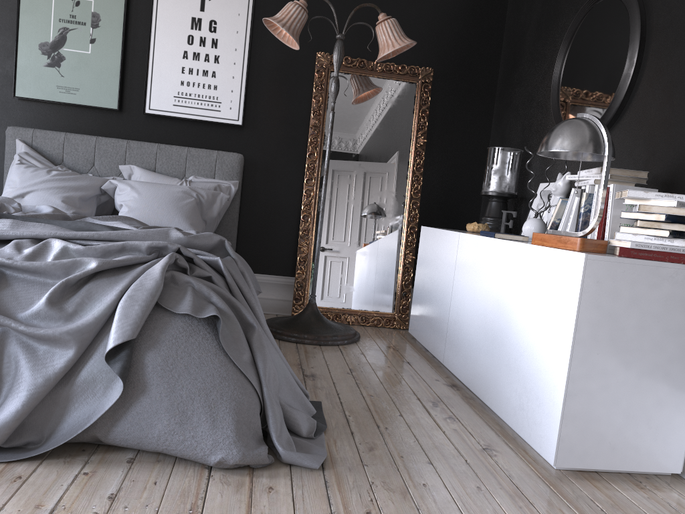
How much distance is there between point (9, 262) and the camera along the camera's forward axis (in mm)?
2197

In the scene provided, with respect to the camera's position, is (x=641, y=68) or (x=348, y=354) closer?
(x=641, y=68)

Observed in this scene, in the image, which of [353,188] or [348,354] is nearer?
[348,354]

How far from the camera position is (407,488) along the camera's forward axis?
2091 millimetres

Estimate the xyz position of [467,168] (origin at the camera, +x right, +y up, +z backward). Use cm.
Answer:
(109, 87, -513)

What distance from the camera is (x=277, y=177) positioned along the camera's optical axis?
494 cm

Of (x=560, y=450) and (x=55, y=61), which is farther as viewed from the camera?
(x=55, y=61)

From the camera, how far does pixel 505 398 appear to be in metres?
2.81

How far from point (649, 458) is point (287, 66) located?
384cm

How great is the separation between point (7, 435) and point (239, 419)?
30.1 inches

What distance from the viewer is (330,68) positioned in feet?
15.9

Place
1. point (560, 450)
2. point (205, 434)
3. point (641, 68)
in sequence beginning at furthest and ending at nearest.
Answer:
1. point (641, 68)
2. point (560, 450)
3. point (205, 434)

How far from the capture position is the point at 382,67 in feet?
16.1

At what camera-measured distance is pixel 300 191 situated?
4.98 metres

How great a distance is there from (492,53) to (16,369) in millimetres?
4414

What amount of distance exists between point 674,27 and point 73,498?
322 centimetres

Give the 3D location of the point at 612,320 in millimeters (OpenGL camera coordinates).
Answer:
(1038, -198, -2281)

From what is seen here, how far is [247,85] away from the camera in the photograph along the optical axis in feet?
15.6

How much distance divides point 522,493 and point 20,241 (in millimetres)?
2197

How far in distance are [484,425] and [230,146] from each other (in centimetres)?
312

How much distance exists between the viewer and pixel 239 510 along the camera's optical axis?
5.97ft

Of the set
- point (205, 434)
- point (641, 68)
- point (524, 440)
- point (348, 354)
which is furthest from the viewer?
point (348, 354)

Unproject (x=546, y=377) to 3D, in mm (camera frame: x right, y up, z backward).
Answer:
(839, -444, -2435)
